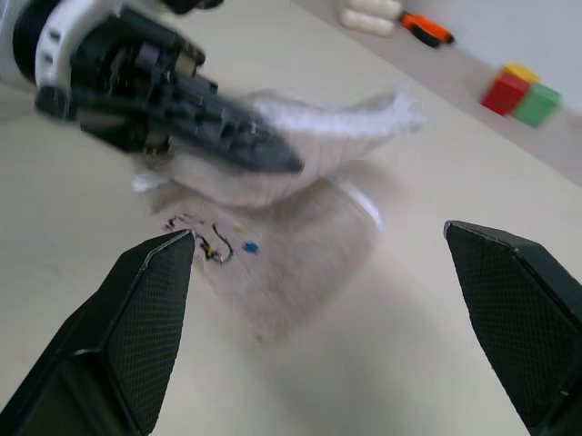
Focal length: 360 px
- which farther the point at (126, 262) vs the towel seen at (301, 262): towel seen at (301, 262)
